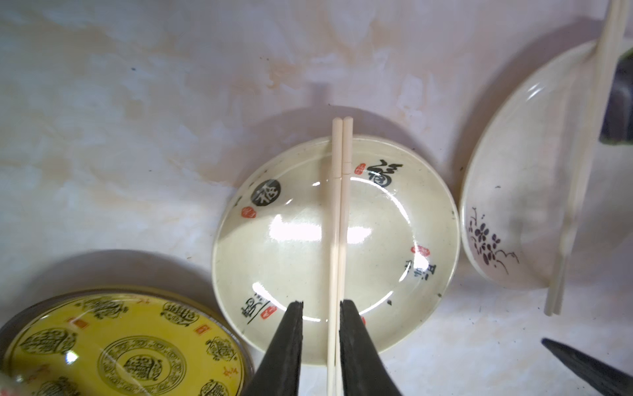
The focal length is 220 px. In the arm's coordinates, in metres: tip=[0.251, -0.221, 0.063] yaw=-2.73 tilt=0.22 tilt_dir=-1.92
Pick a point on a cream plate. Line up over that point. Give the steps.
Cream plate: pixel (271, 249)
Where the gripper would land: (306, 247)
Offset right in the picture ≈ -0.023 m
Offset up in the picture ≈ 0.000 m
Picture right, in the arm's axes = (cos(yaw), sin(yaw)) = (cos(-2.73), sin(-2.73)) = (-0.916, -0.400)
Picture up, in the arm's axes = (-sin(yaw), cos(yaw)) = (0.400, -0.916)
Move = offset right · picture right + offset up · picture up = -0.023 · (-0.916, -0.400) + 0.000 · (0.400, -0.916) = (0.021, 0.009) m
New position = tip + move = (0.251, -0.221) + (0.021, 0.009) = (0.272, -0.212) m
Distance to move = √(0.021² + 0.009²) = 0.023 m
Lined up to begin with (within 0.02 m)? 0.023 ≥ 0.02, so no
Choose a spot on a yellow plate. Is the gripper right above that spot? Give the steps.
Yellow plate: pixel (102, 343)
Where the gripper would land: (306, 247)
Offset right in the picture ≈ -0.135 m
Offset up in the picture ≈ -0.055 m
Picture right, in the arm's axes = (cos(yaw), sin(yaw)) = (cos(-2.73), sin(-2.73)) = (-0.916, -0.400)
Picture up, in the arm's axes = (-sin(yaw), cos(yaw)) = (0.400, -0.916)
Move = offset right · picture right + offset up · picture up = -0.135 · (-0.916, -0.400) + (-0.055) · (0.400, -0.916) = (0.102, 0.104) m
New position = tip + move = (0.251, -0.221) + (0.102, 0.104) = (0.353, -0.117) m
Distance to move = √(0.102² + 0.104²) = 0.146 m
Lined up (within 0.02 m)? 0.146 ≥ 0.02, so no
